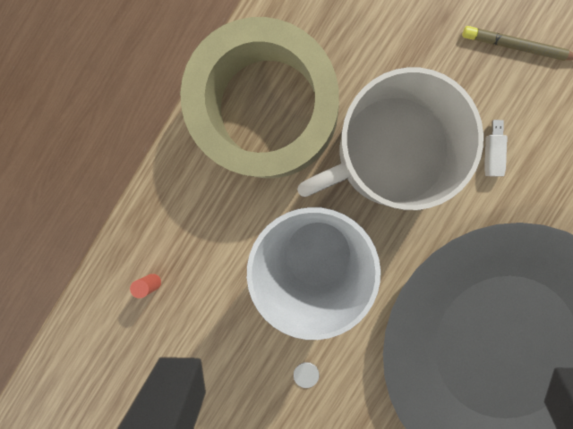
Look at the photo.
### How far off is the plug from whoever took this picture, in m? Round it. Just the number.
0.36

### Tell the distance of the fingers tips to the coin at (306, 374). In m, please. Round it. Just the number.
0.29

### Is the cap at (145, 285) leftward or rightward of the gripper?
left

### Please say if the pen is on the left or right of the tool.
right

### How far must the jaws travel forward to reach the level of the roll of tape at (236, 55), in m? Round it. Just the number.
0.27

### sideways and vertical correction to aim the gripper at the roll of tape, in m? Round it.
0.09 to the left, 0.03 up

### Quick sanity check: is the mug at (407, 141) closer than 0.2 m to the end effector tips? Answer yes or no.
No

